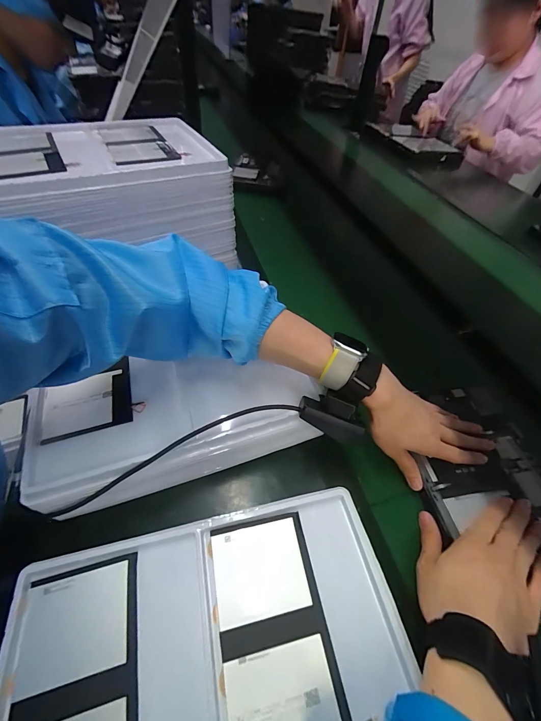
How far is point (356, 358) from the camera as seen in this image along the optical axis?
0.309 m

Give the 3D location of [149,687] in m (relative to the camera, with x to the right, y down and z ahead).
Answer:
(-0.095, 0.257, 0.247)

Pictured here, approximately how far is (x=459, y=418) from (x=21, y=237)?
1.612 ft

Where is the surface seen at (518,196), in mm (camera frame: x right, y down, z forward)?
(957, -635, 1213)

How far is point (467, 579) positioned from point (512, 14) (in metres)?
1.585

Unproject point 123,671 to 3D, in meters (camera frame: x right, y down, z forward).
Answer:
(-0.118, 0.249, 0.252)

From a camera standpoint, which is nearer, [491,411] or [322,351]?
[322,351]

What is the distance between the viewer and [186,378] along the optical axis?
38.3 cm

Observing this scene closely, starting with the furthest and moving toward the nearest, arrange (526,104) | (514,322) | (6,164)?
(526,104) → (514,322) → (6,164)

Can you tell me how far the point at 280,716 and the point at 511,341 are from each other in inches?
27.98

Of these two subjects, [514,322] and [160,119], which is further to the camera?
[514,322]

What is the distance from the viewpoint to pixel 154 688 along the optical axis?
0.246 meters

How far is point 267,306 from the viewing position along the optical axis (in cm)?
30.3

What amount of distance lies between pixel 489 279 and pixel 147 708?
2.797 feet

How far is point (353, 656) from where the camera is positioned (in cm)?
26.2

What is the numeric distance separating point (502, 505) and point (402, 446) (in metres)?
0.129

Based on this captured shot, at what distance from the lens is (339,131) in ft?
4.319

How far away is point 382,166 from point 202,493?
125.8cm

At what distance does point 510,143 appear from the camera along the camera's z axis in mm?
1182

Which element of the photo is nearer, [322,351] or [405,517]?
[322,351]

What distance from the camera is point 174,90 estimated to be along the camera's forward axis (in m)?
1.016

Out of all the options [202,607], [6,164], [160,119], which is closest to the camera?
[202,607]

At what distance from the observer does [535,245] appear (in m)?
0.825
